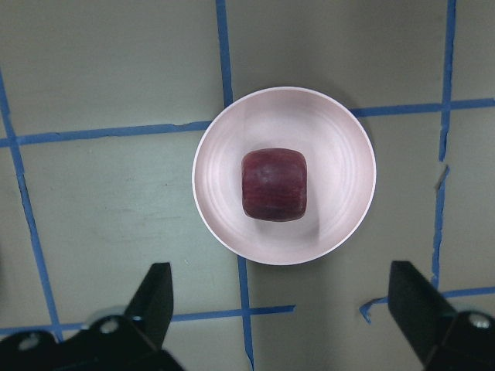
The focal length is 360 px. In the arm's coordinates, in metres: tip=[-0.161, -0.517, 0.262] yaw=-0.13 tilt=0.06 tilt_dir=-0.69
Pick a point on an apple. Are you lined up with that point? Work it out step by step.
Apple: at (274, 171)
Where the gripper would land: (261, 180)
Offset right in the image ≈ 0.012 m
Offset up in the image ≈ 0.008 m
Image right, in the arm's axes = (cos(yaw), sin(yaw)) = (cos(-0.13), sin(-0.13)) = (0.992, -0.130)
Image up, in the arm's axes = (-sin(yaw), cos(yaw)) = (0.130, 0.992)
Move = offset right × image right + offset up × image up = 0.012 × (0.992, -0.130) + 0.008 × (0.130, 0.992) = (0.013, 0.006) m
New position = tip + move = (-0.161, -0.517) + (0.013, 0.006) = (-0.148, -0.511) m
Length of the move = √(0.013² + 0.006²) = 0.014 m
Lined up (within 0.02 m)? 0.014 < 0.02, so yes
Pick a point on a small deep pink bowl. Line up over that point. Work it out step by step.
Small deep pink bowl: at (298, 119)
Where the gripper would land: (261, 180)
Offset right in the image ≈ 0.044 m
Offset up in the image ≈ 0.051 m
Image right, in the arm's axes = (cos(yaw), sin(yaw)) = (cos(-0.13), sin(-0.13)) = (0.992, -0.130)
Image up, in the arm's axes = (-sin(yaw), cos(yaw)) = (0.130, 0.992)
Move = offset right × image right + offset up × image up = 0.044 × (0.992, -0.130) + 0.051 × (0.130, 0.992) = (0.050, 0.045) m
New position = tip + move = (-0.161, -0.517) + (0.050, 0.045) = (-0.111, -0.472) m
Length of the move = √(0.050² + 0.045²) = 0.067 m
Lined up already (within 0.02 m)? 0.067 ≥ 0.02, so no
